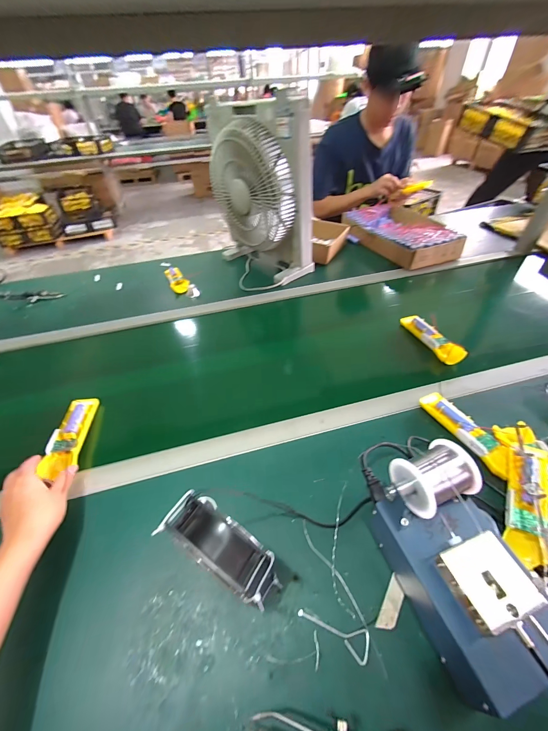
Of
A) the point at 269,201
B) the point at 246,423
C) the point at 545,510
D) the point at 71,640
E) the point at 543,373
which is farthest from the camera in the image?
the point at 246,423

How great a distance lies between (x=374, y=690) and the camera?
0.285 meters

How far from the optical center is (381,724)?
0.886 feet

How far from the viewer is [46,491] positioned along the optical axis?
0.389 metres

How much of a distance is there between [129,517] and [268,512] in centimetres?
20.6

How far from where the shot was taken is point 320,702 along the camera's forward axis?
284 mm

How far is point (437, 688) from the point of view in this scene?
0.283 m

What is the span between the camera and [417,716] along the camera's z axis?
0.888ft

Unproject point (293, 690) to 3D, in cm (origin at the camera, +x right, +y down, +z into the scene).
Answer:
(2.0, 33.6, 29.0)

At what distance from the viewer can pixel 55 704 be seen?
0.289 m

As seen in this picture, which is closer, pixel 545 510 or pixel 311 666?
pixel 311 666

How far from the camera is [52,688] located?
297 millimetres

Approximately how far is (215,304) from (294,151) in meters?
0.418

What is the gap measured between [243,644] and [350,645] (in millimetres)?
118

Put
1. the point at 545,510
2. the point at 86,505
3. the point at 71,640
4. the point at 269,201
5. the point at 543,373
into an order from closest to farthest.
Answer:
the point at 71,640
the point at 545,510
the point at 86,505
the point at 543,373
the point at 269,201

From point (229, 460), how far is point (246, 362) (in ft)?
2.591

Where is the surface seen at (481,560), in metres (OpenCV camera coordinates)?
(0.209, 0.197, 0.283)

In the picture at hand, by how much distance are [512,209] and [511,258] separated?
23.71 inches

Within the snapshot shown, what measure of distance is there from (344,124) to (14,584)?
1.539m

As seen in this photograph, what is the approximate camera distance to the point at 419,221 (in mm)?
963

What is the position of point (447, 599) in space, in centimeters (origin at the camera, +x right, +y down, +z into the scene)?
(17.4, 23.5, 28.2)

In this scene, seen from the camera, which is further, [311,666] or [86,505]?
[86,505]
